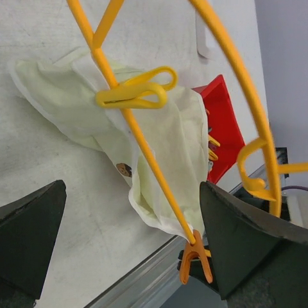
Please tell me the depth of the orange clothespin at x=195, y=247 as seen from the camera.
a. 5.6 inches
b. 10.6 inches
b
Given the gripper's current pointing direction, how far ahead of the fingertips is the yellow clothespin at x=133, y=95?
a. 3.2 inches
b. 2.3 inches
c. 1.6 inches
c
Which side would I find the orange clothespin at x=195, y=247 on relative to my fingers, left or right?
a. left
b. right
b
